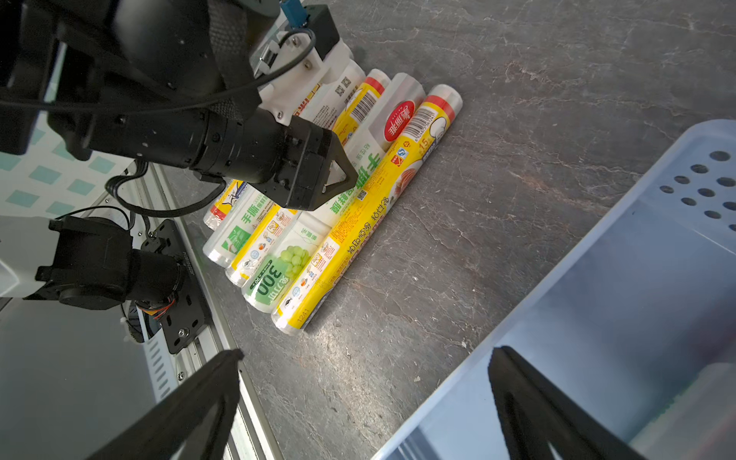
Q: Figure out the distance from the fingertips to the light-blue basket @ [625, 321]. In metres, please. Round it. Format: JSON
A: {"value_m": 0.24}
